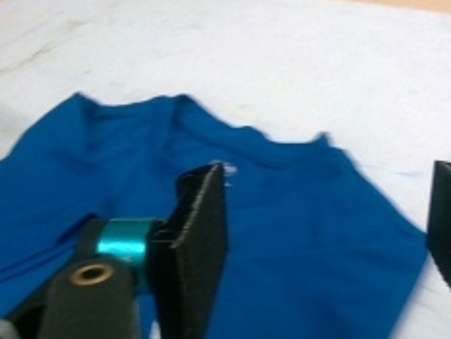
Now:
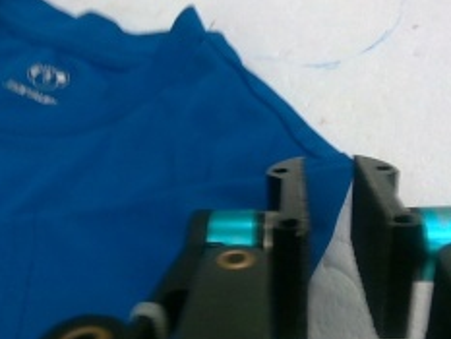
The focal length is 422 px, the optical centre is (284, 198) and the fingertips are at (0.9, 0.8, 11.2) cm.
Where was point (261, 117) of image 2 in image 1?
[374, 206]
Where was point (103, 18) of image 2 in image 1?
[255, 130]
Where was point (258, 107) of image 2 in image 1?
[372, 200]
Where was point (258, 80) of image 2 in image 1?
[367, 179]
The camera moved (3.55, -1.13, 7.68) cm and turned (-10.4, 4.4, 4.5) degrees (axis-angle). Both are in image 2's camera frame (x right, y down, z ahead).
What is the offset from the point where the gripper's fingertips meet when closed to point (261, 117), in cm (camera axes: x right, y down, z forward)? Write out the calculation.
Match in image 1: (374, 206)
Lens distortion: small
Corrected for the turn = (374, 206) rotated by (10.4, -4.4, -4.5) degrees = (339, 123)
Shift in x = 339 - 261 = 78 px
Pixels from centre = 339 - 284 = 55 px
Depth = (focal length × move right - pixels from centre × move ahead) / shift = (422 × 3.55 - 55 × 7.68) / 78 = (1498.1 - 422.4) / 78 = 1075.7 / 78 = 13.8 cm
Right of the camera = (x - centre x) × depth / focal length = (261 - 284) × 13.8 / 422 = -0.8 cm
Down from the camera = (y - centre y) × depth / focal length = (117 - 198) × 13.8 / 422 = -2.6 cm
Offset = (right, down, depth) - fingertips = (-0.8, -2.6, 13.8) - (0.9, 0.8, 11.2) = (-1.7, -3.4, 2.6) cm
Would closing now pinch that exact spot? no
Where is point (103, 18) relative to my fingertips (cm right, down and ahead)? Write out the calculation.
Match in image 1: (255, 130)
Lens distortion: small
Corrected for the turn = (255, 130) rotated by (10.4, -4.4, -4.5) degrees = (211, 51)
Shift in x = 211 - 103 = 108 px
Pixels from centre = 211 - 284 = -73 px
Depth = (focal length × move right - pixels from centre × move ahead) / shift = (422 × 3.55 - (-73) × 7.68) / 108 = (1498.1 - (-560.64)) / 108 = 2058.74 / 108 = 19.1 cm
Right of the camera = (x - centre x) × depth / focal length = (103 - 284) × 19.1 / 422 = -8.2 cm
Down from the camera = (y - centre y) × depth / focal length = (18 - 198) × 19.1 / 422 = -8.1 cm
Offset = (right, down, depth) - fingertips = (-8.2, -8.1, 19.1) - (0.9, 0.8, 11.2) = (-9.1, -8.9, 7.9) cm
Would closing now pinch that exact spot? no
